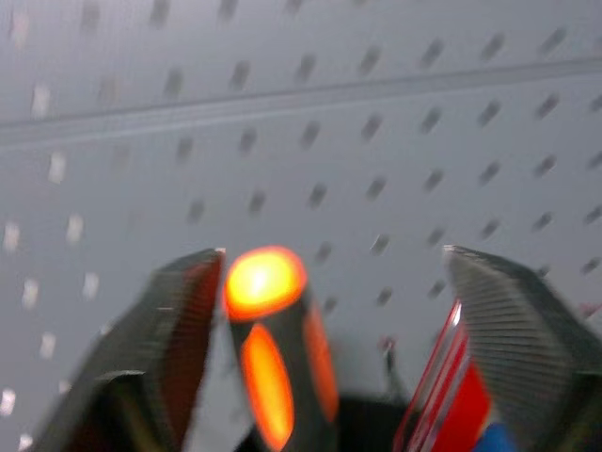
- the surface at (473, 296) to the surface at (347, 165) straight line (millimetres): 99
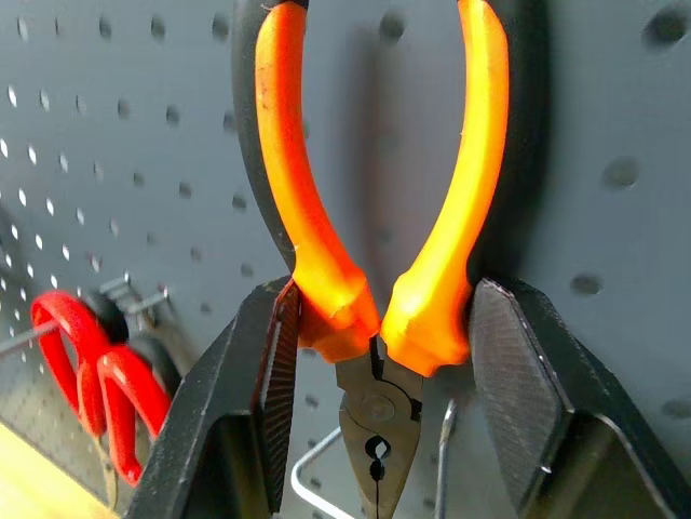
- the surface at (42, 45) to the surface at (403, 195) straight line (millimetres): 133
